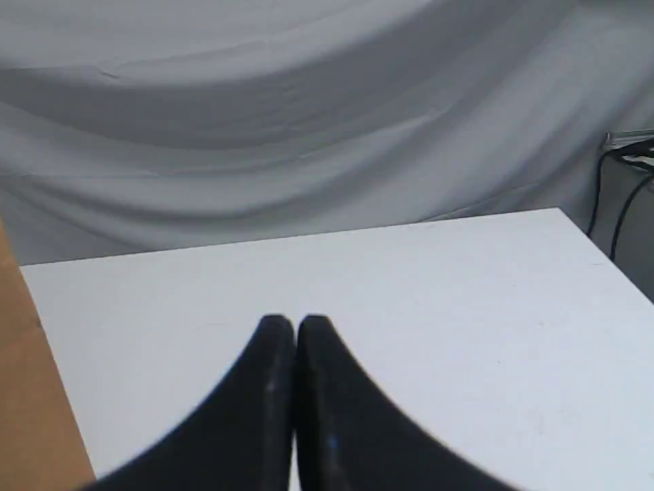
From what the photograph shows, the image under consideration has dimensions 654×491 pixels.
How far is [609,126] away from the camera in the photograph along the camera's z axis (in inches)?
49.03

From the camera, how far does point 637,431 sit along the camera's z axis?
43.2 centimetres

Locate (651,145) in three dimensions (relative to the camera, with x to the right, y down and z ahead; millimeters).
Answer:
(596, -185, 1174)

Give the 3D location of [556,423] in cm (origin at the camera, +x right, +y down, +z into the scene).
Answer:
(15.5, 12.0, 44.1)

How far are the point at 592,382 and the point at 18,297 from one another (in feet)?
1.288

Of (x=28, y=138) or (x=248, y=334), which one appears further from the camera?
(x=28, y=138)

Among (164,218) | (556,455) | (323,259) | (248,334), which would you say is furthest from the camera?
(164,218)

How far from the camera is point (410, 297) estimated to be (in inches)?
22.94

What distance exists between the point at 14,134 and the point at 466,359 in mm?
1104

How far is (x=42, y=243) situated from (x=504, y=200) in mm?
1020

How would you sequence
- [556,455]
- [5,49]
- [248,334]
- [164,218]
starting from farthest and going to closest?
1. [164,218]
2. [5,49]
3. [248,334]
4. [556,455]

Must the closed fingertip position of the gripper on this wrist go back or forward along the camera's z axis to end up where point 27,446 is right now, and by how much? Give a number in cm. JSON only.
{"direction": "forward", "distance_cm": 17.8}

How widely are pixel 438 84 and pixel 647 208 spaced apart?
42.5cm

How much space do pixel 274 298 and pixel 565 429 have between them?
0.902ft

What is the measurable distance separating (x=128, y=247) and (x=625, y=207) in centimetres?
101.4

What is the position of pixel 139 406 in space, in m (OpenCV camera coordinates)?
(-0.144, 0.123, 0.480)

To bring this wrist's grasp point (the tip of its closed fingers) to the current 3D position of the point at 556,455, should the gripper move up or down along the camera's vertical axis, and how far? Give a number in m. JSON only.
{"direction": "down", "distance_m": 0.111}

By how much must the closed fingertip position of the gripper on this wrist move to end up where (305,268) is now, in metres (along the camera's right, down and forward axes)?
(-0.016, 0.001, 0.523)

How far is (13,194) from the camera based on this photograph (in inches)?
51.50

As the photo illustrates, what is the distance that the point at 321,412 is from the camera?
82mm

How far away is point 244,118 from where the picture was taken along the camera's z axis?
1204 mm

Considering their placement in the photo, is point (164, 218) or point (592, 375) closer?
point (592, 375)

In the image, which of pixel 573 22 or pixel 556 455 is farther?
pixel 573 22

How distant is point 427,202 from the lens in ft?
4.350

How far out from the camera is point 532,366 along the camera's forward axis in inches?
19.33

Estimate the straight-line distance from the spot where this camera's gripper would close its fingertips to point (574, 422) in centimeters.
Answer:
37.6

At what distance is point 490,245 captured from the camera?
25.78 inches
